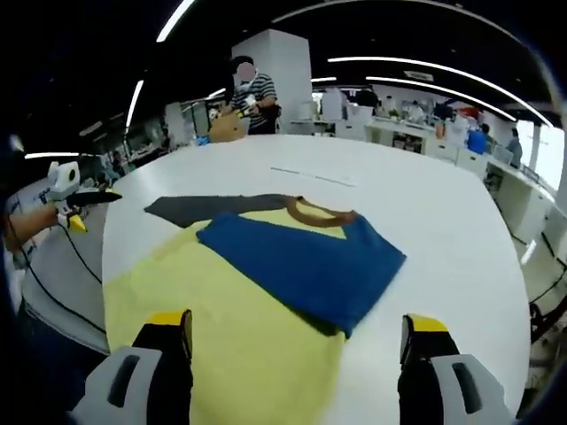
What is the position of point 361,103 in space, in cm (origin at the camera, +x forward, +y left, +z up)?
(343.0, -157.5, 288.8)

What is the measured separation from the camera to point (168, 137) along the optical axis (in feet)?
12.946

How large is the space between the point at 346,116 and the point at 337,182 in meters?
2.237

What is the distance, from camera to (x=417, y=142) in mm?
3572

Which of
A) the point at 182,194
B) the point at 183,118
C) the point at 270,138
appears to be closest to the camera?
the point at 182,194

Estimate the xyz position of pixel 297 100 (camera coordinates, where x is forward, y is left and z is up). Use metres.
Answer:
(2.580, -0.061, 2.104)

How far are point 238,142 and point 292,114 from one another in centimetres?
186.9

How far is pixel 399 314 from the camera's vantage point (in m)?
0.170

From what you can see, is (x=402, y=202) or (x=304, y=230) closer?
(x=304, y=230)

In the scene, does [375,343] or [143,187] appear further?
[143,187]

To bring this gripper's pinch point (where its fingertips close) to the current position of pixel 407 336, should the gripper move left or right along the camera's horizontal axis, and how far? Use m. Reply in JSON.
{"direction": "right", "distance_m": 0.050}

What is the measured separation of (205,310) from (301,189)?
33.0cm

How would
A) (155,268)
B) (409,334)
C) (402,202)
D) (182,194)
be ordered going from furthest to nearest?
(182,194) → (402,202) → (155,268) → (409,334)

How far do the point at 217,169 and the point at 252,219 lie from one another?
1.430ft

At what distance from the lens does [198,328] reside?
17.2cm

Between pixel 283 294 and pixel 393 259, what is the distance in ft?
0.506

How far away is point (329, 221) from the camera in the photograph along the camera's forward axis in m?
0.313

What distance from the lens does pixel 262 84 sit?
1258 millimetres

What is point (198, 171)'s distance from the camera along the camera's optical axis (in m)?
0.685

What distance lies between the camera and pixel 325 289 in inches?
7.92

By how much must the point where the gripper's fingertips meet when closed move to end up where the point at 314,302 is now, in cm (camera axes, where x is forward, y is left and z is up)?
(6.1, -1.1, -2.3)

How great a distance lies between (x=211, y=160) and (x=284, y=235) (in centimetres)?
73.1

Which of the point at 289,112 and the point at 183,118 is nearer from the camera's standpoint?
the point at 289,112

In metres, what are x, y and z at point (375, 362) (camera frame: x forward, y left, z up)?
(0.132, -0.077, -0.127)

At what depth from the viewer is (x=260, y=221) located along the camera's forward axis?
0.326 metres

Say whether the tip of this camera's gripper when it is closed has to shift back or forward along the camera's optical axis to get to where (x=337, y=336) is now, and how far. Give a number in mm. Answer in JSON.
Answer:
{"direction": "forward", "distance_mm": 29}

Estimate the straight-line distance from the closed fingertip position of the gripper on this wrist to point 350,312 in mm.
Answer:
68
